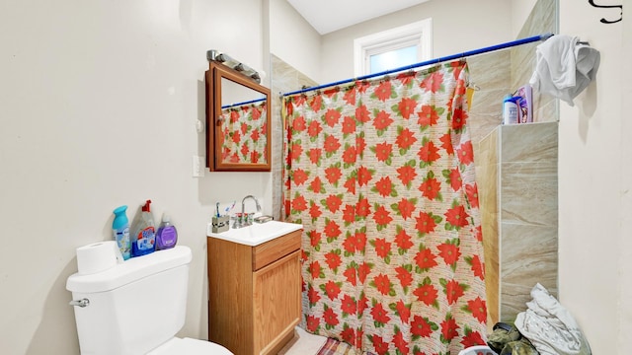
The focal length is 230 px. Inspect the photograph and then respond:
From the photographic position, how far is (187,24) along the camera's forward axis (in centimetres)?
129

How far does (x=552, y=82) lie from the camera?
914 mm

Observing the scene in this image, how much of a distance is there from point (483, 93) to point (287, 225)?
1.79 metres

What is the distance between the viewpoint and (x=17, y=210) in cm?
77

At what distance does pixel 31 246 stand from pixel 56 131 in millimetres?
413

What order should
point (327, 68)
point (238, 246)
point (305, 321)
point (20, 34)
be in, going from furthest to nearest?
point (327, 68) → point (305, 321) → point (238, 246) → point (20, 34)

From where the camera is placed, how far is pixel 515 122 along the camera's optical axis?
1.30 m

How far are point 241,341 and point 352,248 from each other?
2.92 ft

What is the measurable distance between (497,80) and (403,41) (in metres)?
0.93

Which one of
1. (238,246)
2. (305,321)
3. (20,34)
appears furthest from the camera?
(305,321)

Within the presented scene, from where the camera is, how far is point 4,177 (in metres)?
0.75

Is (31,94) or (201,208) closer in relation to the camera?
(31,94)

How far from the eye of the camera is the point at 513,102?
4.28 ft

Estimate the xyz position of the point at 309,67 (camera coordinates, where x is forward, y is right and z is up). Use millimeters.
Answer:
(2357, -66, 1127)

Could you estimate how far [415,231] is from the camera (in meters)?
1.48

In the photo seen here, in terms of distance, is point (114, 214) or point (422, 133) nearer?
point (114, 214)

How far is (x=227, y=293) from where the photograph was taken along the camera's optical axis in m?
1.35

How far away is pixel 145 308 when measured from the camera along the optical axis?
95 centimetres

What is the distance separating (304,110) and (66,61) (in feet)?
4.31

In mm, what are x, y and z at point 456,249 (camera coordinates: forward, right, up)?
(1369, 837, -431)

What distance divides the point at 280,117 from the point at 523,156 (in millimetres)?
1628

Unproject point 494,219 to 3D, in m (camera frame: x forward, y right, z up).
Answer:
(1.34, 1.04, -0.24)

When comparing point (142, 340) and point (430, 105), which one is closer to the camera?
point (142, 340)
